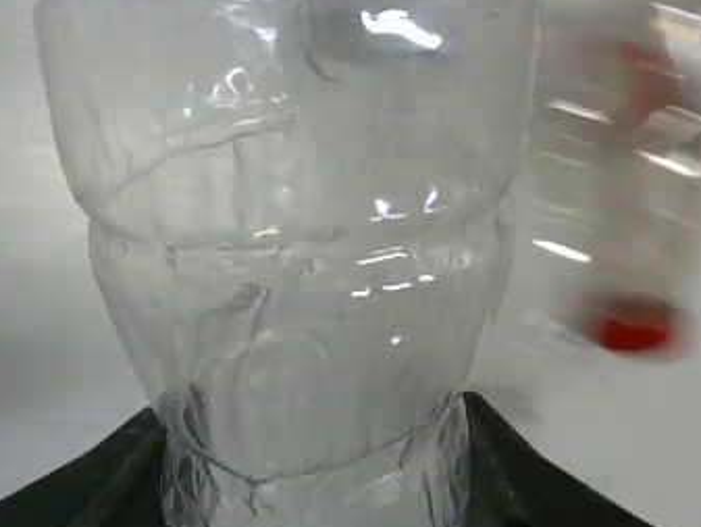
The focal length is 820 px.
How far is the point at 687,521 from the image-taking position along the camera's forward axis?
42.8cm

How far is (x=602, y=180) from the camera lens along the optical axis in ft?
1.158

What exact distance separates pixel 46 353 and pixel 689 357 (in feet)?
1.059

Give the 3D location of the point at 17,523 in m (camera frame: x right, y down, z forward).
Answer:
(-0.035, 0.028, 0.084)

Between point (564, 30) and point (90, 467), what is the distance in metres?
0.286

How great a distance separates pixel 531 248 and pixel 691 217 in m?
0.114

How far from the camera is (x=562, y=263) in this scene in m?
0.345

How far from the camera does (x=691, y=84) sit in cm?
38.6

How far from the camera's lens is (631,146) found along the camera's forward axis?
36.3cm

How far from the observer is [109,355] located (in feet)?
0.765

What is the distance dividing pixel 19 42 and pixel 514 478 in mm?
178

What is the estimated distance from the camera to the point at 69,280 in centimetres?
22.6

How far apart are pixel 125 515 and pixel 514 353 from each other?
255 mm

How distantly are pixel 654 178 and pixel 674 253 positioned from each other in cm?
4.1

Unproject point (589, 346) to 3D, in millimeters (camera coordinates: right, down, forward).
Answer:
(108, 38, 363)

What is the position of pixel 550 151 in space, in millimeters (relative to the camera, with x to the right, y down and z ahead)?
(82, -45, 336)

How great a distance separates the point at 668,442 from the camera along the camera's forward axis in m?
0.410

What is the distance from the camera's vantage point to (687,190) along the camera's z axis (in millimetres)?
394
